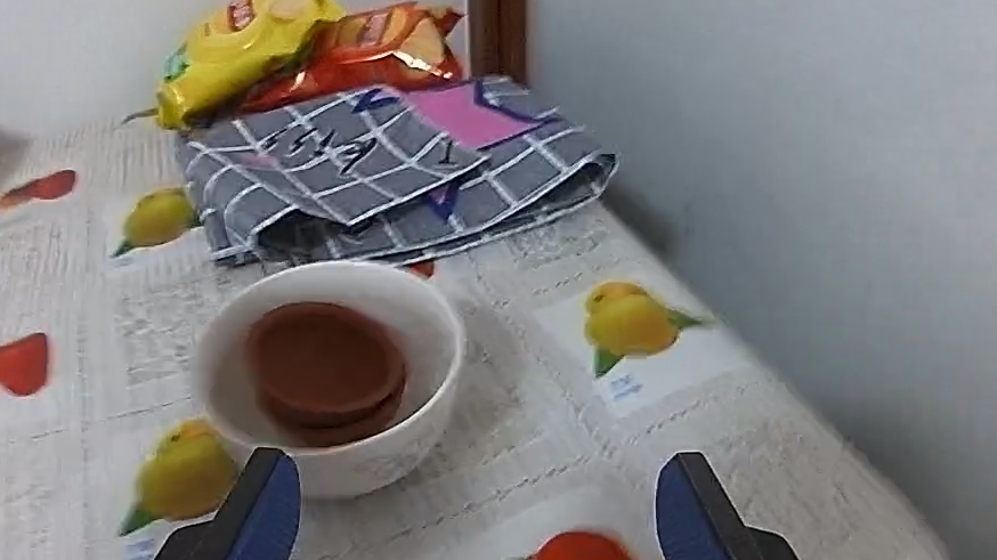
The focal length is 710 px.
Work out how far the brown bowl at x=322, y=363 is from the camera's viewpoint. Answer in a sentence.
Relative to the camera, the brown bowl at x=322, y=363 sits at a depth of 0.307 m.
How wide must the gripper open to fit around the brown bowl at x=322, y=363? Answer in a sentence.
The brown bowl at x=322, y=363 is approximately 0.070 m in width.
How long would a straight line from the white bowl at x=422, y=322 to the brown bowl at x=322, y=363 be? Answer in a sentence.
The real-world distance between the white bowl at x=422, y=322 and the brown bowl at x=322, y=363 is approximately 0.052 m.
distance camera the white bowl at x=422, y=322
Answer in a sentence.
By my estimate, the white bowl at x=422, y=322 is 0.329 m from the camera.
